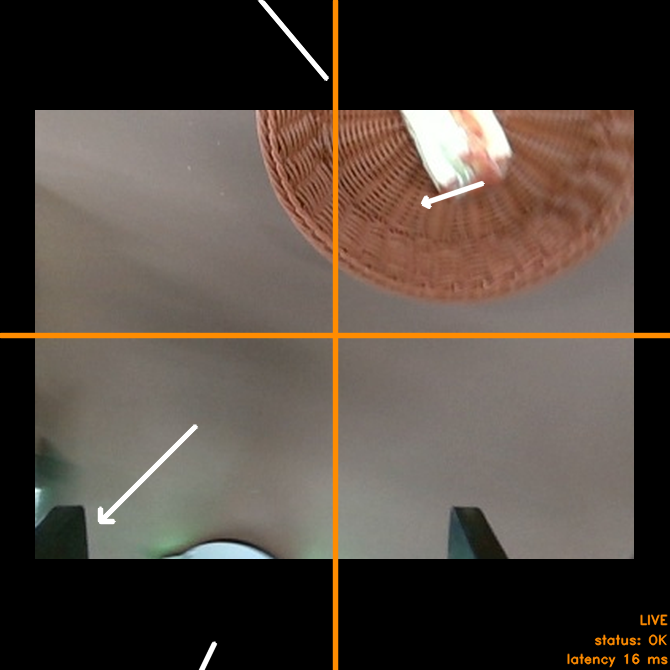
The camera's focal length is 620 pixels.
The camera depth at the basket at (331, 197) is 507mm.
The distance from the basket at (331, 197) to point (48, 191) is 277mm.
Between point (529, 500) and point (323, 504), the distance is 218mm.
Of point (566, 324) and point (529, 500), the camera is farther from point (529, 500).
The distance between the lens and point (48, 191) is 572mm.
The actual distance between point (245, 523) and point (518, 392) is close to 345mm.
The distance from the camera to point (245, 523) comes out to 714mm.
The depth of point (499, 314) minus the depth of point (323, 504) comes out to -126mm.
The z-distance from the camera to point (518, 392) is 589mm.
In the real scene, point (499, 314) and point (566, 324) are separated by 59mm, point to point.
